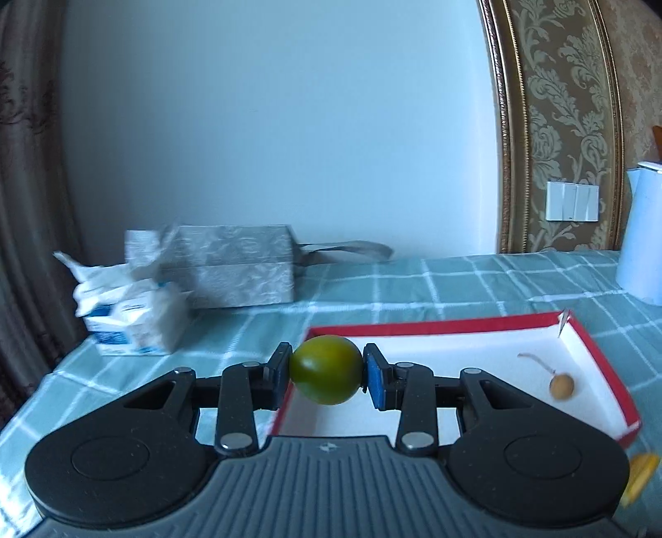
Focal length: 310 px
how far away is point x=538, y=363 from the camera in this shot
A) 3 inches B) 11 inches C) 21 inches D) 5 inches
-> B)
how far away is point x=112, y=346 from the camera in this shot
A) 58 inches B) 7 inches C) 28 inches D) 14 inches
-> D)
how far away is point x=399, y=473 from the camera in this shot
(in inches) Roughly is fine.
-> 2 inches
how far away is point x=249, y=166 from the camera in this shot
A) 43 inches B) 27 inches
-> B)
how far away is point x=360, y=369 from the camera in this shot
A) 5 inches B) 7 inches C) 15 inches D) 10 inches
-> A)
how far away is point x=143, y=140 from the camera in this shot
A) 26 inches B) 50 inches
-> A)
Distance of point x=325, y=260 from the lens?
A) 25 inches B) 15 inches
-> A)
